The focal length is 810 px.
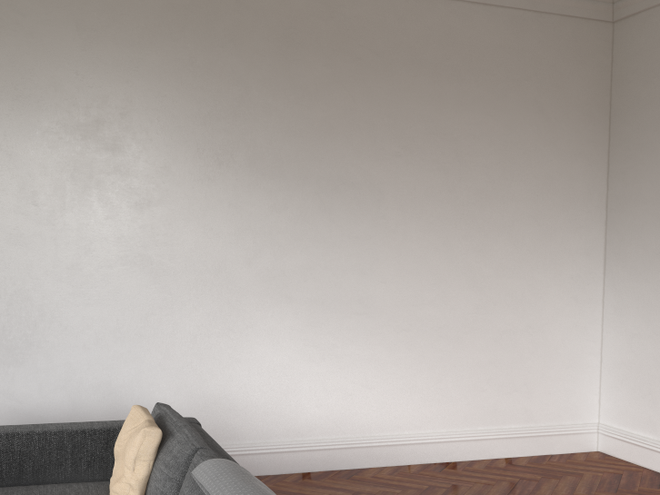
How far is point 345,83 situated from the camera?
6.11m

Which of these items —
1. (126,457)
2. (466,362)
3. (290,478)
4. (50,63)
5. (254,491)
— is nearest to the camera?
(254,491)

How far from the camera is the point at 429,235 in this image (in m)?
6.37

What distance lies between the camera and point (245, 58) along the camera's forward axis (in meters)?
5.83

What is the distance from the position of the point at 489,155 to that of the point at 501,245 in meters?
0.73

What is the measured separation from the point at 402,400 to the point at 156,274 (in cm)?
216

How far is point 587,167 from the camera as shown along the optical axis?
22.7 feet

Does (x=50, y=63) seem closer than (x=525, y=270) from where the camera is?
Yes

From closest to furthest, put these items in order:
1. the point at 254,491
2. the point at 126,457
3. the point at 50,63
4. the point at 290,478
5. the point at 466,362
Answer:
1. the point at 254,491
2. the point at 126,457
3. the point at 50,63
4. the point at 290,478
5. the point at 466,362

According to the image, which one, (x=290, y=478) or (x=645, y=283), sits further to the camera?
(x=645, y=283)

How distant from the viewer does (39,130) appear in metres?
5.32

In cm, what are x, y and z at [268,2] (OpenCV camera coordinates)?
(-44, -177, 590)

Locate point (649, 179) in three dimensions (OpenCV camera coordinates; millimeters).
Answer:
(2538, -538, 6530)

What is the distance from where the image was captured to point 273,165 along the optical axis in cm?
591

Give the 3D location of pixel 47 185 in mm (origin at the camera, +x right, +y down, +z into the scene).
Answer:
(-1882, -412, 5339)

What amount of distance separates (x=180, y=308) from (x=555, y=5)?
3.92 meters

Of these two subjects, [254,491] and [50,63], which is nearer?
[254,491]

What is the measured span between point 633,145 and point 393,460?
10.6 ft

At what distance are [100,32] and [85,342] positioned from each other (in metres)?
2.11

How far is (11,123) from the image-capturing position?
526 centimetres

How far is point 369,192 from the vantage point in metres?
6.19

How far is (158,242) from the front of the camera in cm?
560

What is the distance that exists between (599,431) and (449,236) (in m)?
2.20
